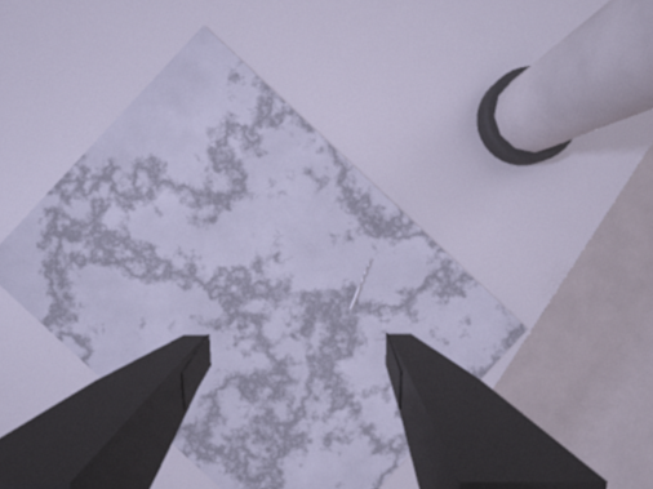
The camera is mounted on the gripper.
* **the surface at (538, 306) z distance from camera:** 43.0 cm.
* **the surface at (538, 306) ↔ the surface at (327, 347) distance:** 21.2 cm.
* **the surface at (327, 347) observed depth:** 42.6 cm.
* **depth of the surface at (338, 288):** 42.6 cm.
